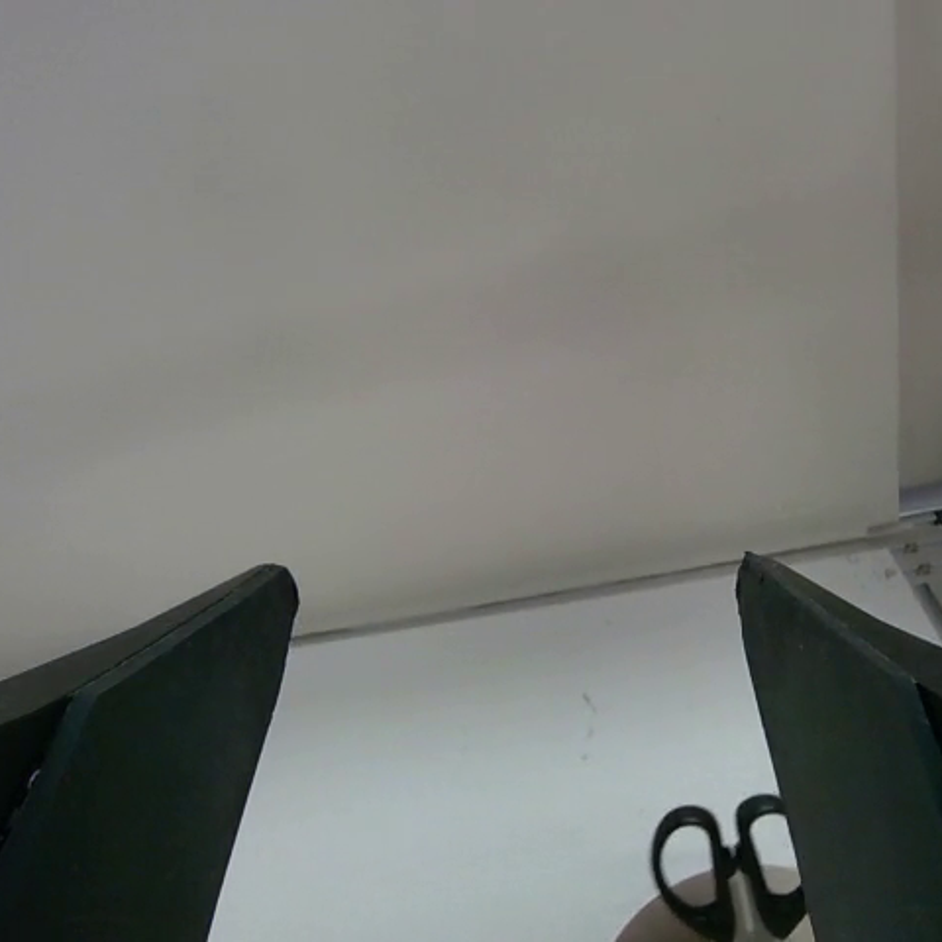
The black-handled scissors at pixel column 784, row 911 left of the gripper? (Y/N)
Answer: N
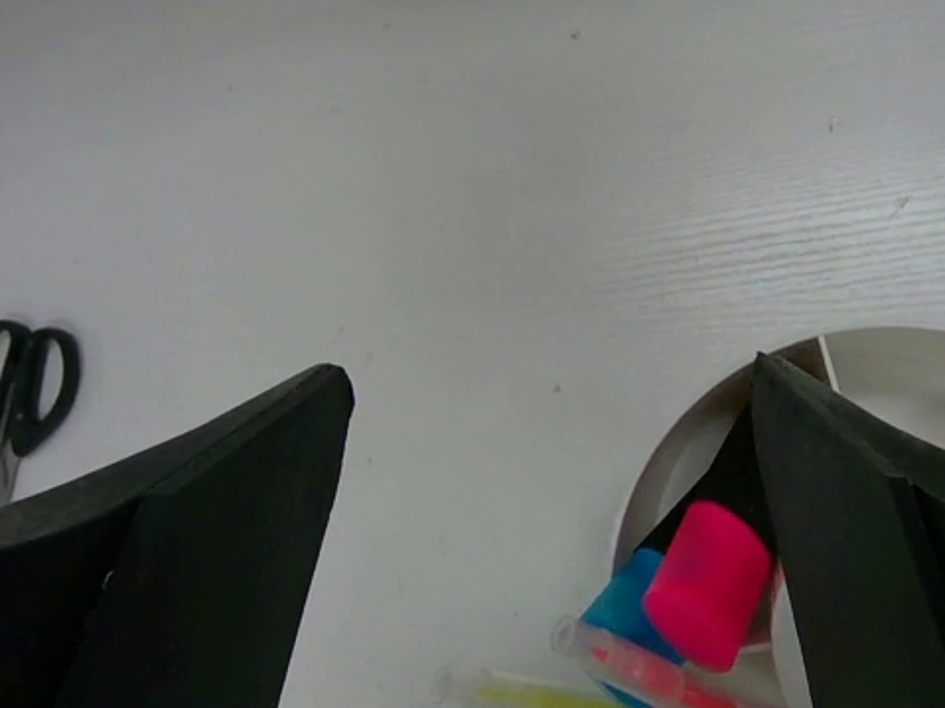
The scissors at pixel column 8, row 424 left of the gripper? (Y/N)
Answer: Y
